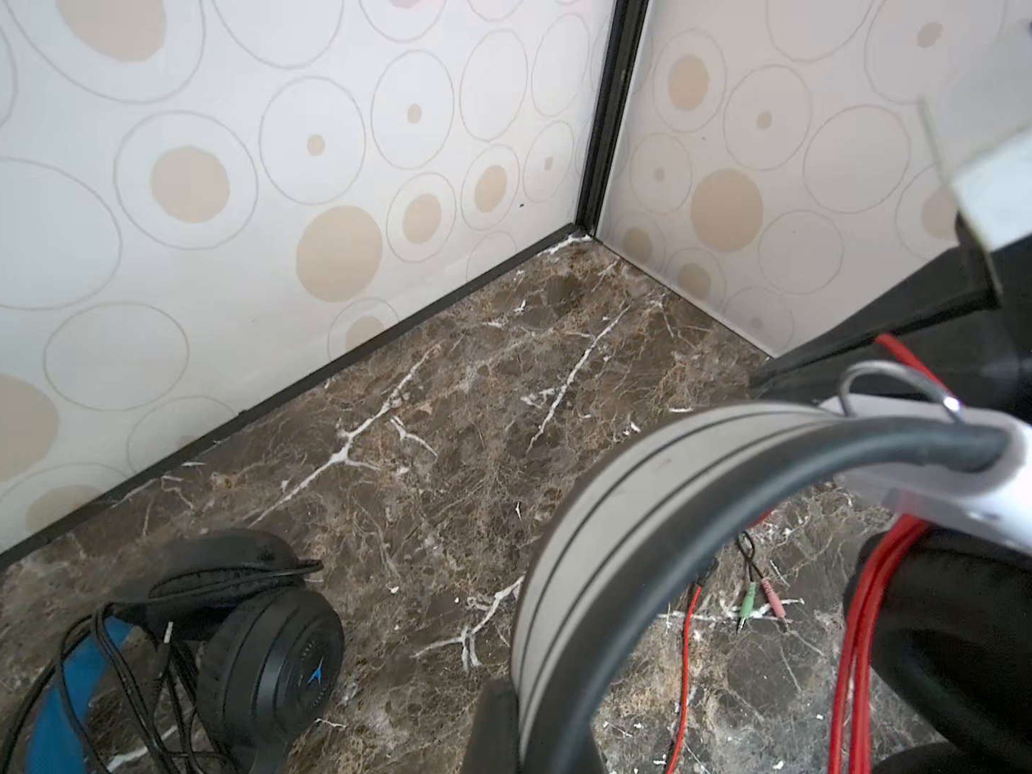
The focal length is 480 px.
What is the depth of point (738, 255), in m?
0.68
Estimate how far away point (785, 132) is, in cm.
56.6
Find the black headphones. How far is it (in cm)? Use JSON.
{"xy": [222, 598], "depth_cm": 33.2}
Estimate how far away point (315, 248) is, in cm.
50.4
